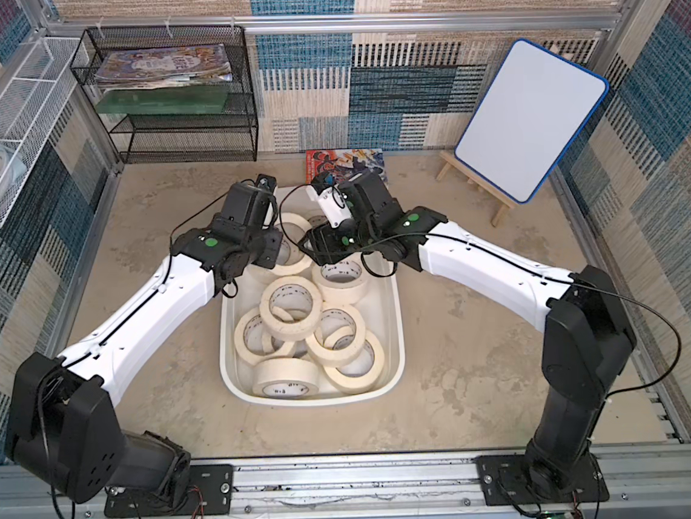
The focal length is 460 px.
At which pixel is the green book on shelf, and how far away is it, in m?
(192, 99), 1.029 m
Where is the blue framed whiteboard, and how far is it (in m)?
(535, 100), 0.877 m
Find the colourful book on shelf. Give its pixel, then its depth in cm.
(196, 63), 87.2 cm
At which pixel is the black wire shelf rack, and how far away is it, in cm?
(188, 89), 83.1 cm
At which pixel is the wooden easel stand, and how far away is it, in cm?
(464, 171), 109.2 cm
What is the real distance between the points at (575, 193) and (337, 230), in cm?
76.7
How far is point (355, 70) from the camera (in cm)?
108.5
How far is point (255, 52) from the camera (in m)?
1.05
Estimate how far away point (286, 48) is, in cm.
103.8
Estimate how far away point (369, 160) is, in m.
1.21
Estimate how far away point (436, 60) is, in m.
1.08
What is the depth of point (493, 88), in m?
1.03
